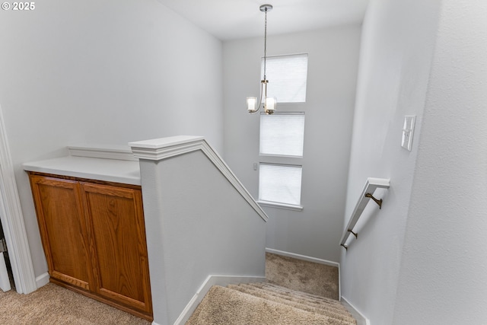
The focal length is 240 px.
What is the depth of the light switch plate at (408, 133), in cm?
95.0
